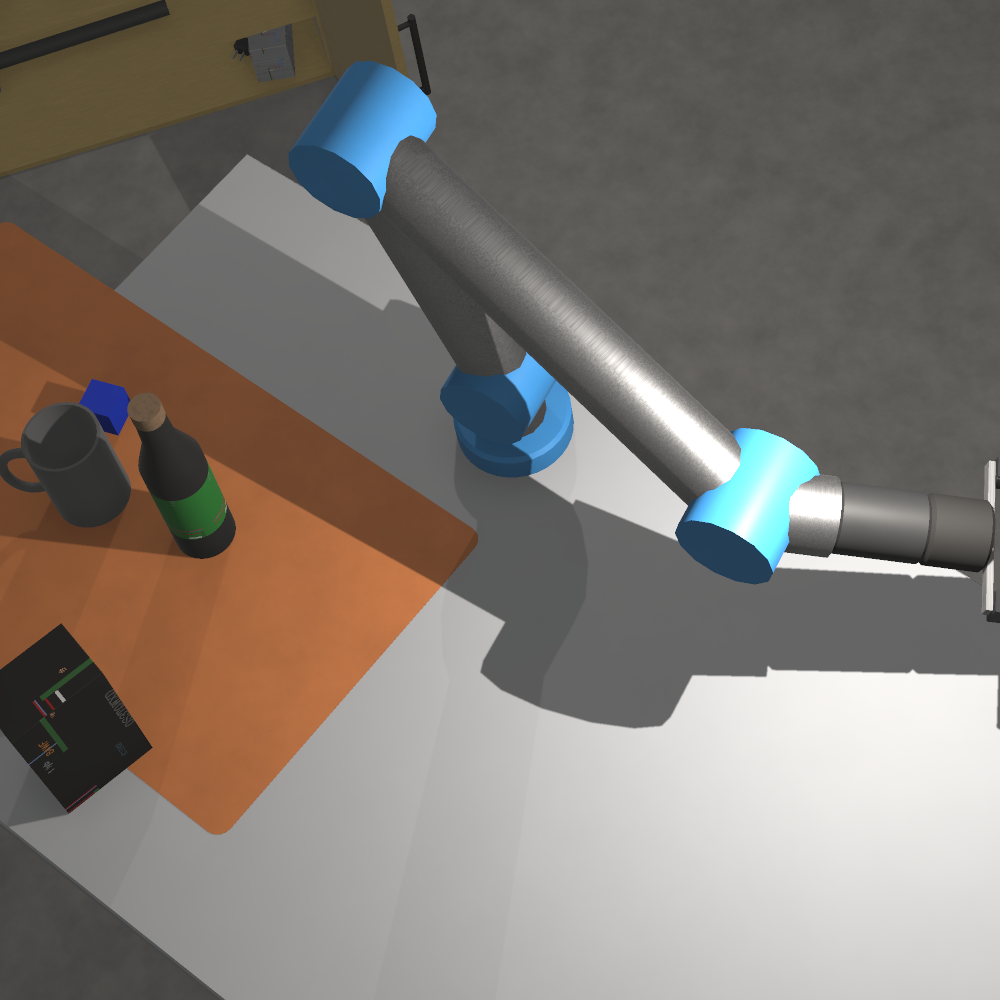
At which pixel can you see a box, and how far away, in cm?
[67,719], 179.1 cm

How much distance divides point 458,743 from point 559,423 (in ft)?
1.078

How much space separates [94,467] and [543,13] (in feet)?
5.459

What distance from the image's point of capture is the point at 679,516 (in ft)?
6.500

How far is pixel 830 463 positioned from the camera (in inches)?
115.03

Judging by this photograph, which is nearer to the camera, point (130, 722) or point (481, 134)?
point (130, 722)

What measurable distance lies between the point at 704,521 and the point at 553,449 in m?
0.353

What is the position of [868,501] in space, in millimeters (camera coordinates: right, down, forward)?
(300, 1, 1700)

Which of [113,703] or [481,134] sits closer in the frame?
[113,703]

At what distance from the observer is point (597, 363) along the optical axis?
5.554 feet

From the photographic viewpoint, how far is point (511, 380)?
1.918m

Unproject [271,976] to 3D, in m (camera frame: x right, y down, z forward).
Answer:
(-0.198, 0.412, 1.807)

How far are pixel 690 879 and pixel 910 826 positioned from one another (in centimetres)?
19.6

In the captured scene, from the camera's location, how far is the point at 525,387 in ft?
6.316

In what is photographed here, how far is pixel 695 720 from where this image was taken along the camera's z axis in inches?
73.95

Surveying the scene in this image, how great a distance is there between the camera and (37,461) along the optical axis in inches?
79.11

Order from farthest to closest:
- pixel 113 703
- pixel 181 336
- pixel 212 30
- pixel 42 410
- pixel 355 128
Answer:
1. pixel 212 30
2. pixel 181 336
3. pixel 42 410
4. pixel 113 703
5. pixel 355 128

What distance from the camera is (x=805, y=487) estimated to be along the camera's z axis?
1.697m

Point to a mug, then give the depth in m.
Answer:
(78, 484), 1.977 m
